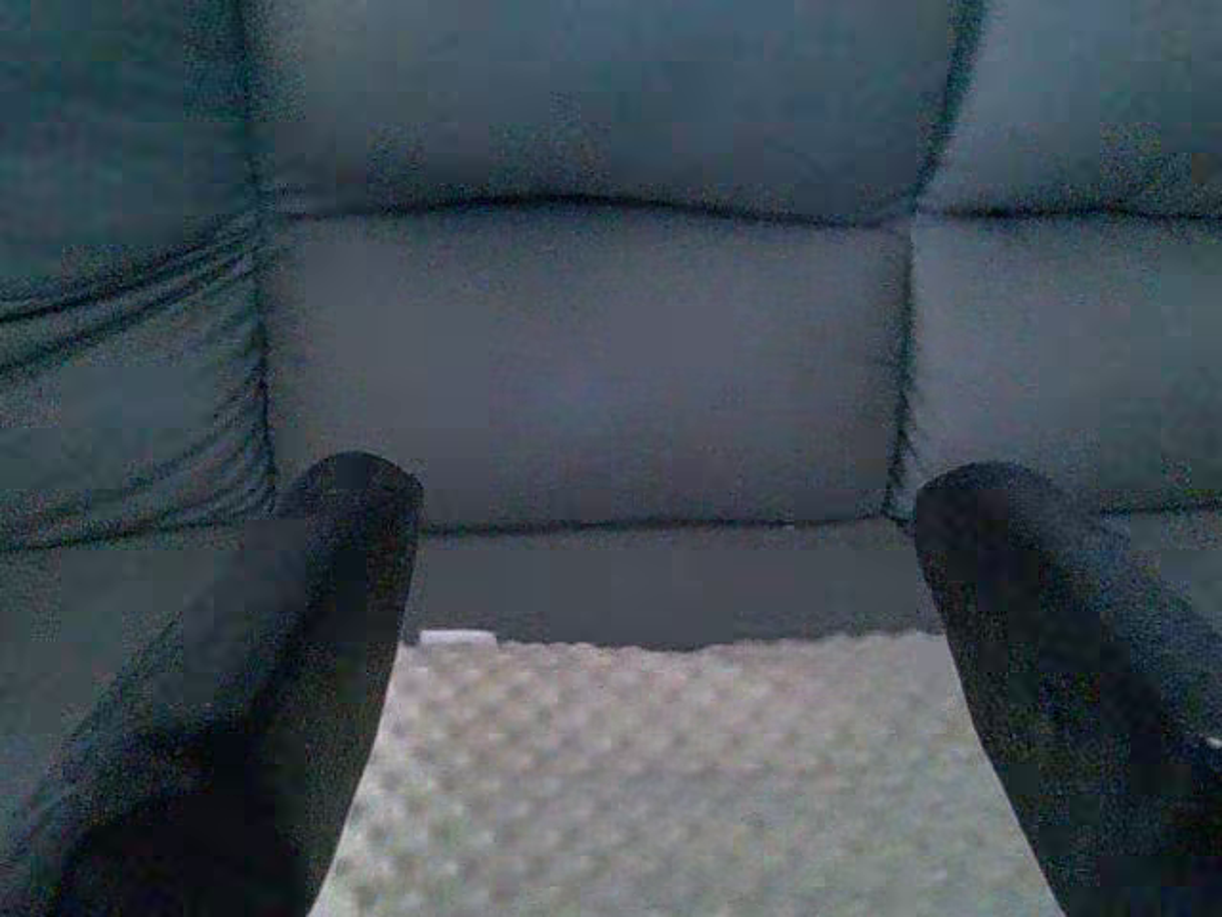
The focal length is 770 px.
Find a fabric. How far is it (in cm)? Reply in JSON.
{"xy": [566, 363], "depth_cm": 57.4}
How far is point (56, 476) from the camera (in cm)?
50.3
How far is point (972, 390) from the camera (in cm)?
64.7
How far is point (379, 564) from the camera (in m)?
0.082
